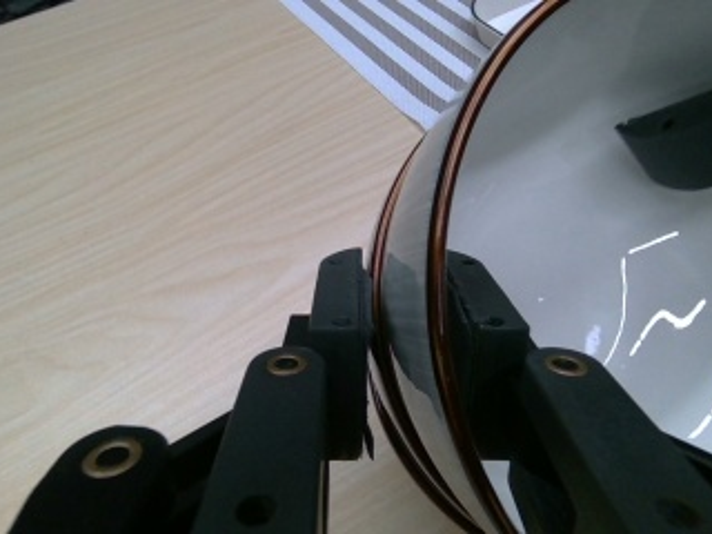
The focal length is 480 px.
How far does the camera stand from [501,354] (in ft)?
0.25

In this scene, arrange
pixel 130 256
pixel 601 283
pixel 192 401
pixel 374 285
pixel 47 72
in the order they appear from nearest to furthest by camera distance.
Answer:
pixel 374 285 → pixel 601 283 → pixel 192 401 → pixel 130 256 → pixel 47 72

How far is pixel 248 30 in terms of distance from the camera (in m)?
0.36

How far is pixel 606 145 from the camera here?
0.12 meters

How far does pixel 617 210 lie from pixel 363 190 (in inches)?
5.69

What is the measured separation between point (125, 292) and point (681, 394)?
229 mm

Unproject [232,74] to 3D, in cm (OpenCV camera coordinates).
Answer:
(-8.5, -13.2, 33.0)

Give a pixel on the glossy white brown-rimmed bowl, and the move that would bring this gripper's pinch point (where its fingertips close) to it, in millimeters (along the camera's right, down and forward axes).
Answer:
(606, 277), offset (63, -5, 26)

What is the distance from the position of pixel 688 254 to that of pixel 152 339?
0.21m

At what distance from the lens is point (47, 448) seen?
0.637ft

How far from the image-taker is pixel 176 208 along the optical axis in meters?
0.26

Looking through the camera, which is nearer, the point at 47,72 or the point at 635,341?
the point at 635,341

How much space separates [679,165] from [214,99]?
28.5 centimetres

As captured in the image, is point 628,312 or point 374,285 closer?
point 374,285

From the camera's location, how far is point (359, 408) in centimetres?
8.0

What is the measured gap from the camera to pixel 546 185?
0.412 ft

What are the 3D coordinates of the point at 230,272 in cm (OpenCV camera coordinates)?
(-6.1, 0.3, 23.5)

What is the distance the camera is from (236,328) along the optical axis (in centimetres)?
21.7
